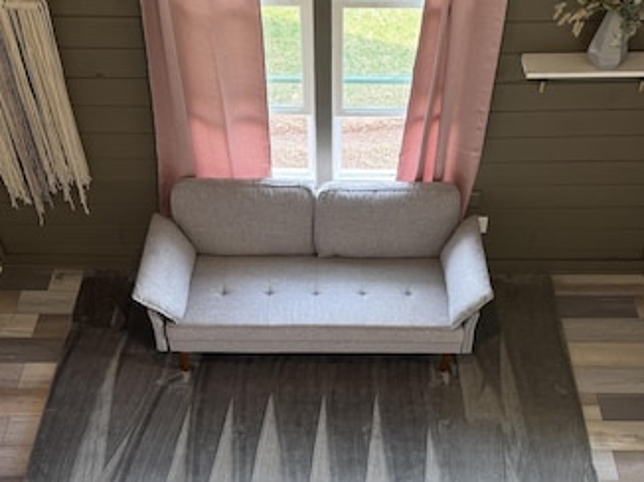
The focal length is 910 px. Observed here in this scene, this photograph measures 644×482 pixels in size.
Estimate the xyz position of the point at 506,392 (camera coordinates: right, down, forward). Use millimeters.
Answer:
(828, 677, 4079)

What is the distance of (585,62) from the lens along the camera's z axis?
12.1ft

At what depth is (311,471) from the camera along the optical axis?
3.77m

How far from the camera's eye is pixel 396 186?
407 centimetres

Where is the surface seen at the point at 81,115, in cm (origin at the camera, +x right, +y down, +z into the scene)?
(-104, -54, 398)

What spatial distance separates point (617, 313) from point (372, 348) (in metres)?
1.30

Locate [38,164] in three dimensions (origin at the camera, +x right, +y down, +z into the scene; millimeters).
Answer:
(-1259, -338, 4088)

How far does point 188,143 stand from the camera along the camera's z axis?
3963 mm

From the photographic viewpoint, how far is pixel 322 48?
3782 mm

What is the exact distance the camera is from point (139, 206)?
14.3 ft

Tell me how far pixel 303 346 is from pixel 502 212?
3.80ft

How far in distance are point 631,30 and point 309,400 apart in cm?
202

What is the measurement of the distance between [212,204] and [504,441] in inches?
64.5

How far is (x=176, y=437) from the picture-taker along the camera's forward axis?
12.8 ft

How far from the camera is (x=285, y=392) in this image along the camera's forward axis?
4.06 meters

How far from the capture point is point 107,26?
3677mm

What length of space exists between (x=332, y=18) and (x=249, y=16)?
34 centimetres

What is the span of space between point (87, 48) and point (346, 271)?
1.47 m
